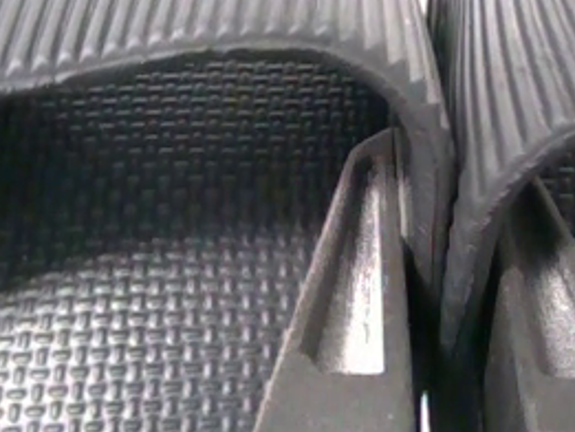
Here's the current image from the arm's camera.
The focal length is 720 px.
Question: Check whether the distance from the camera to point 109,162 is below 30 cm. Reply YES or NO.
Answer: YES.

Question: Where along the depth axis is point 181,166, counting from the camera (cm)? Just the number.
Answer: 13.3

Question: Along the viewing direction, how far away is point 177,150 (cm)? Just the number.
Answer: 13.3

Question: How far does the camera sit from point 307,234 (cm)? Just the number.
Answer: 11.7

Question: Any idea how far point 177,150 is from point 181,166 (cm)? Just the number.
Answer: 0.3

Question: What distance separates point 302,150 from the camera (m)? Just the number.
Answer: 0.129

